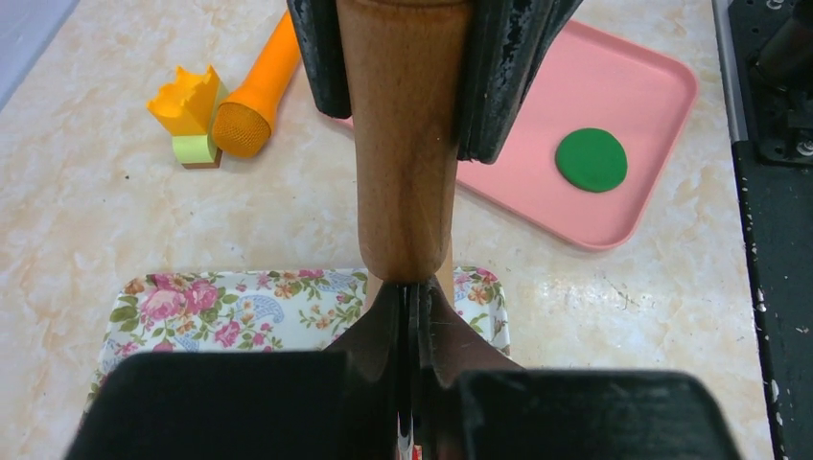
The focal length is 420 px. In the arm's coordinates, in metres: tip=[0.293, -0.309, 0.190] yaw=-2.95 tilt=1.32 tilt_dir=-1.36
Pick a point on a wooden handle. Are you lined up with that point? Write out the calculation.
Wooden handle: at (402, 34)
Where the gripper would land if lowered vertically: (413, 283)
Gap right in the picture ≈ 0.008 m, ignoring height (the point only appears left of the landing spot because of the viewpoint)
Gap up in the picture ≈ 0.013 m
Picture right, in the arm's axes = (cos(yaw), sin(yaw)) = (cos(-2.95), sin(-2.95)) = (-0.982, -0.190)
Picture up, in the arm's axes = (-sin(yaw), cos(yaw)) = (0.190, -0.982)
Move = gap right · picture right + gap up · picture up = 0.008 · (-0.982, -0.190) + 0.013 · (0.190, -0.982) = (-0.005, -0.014) m
Target = tip + move = (0.293, -0.309) + (-0.005, -0.014) = (0.288, -0.323) m
Length of the move = √((-0.005)² + (-0.014)²) = 0.015 m
Lined up (within 0.02 m)? 0.015 < 0.02, so yes
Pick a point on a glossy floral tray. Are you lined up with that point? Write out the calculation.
Glossy floral tray: at (227, 310)
Where the gripper would land if lowered vertically: (413, 283)
Gap right in the picture ≈ -0.161 m
Gap up in the picture ≈ 0.035 m, ignoring height (the point only appears below the landing spot because of the viewpoint)
Picture right, in the arm's axes = (cos(yaw), sin(yaw)) = (cos(-2.95), sin(-2.95)) = (-0.982, -0.190)
Picture up, in the arm's axes = (-sin(yaw), cos(yaw)) = (0.190, -0.982)
Move = gap right · picture right + gap up · picture up = -0.161 · (-0.982, -0.190) + 0.035 · (0.190, -0.982) = (0.165, -0.004) m
Target = tip + move = (0.293, -0.309) + (0.165, -0.004) = (0.458, -0.313) m
Length of the move = √(0.165² + (-0.004)²) = 0.165 m
Lined up (within 0.02 m)? 0.165 ≥ 0.02, so no
